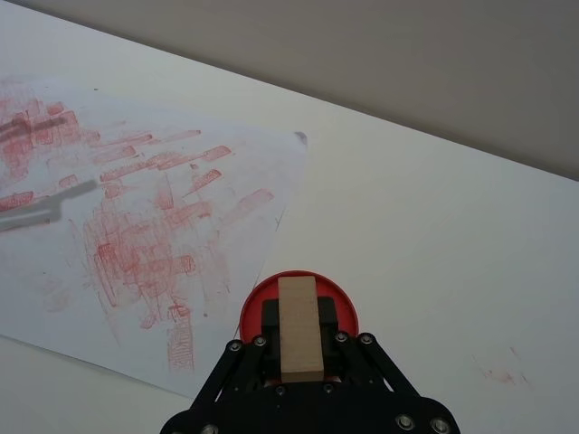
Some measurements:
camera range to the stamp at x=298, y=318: 0.151 meters
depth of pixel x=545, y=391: 0.193 meters
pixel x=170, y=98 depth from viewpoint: 0.318 meters
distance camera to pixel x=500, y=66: 0.245 meters
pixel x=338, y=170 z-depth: 0.278 meters
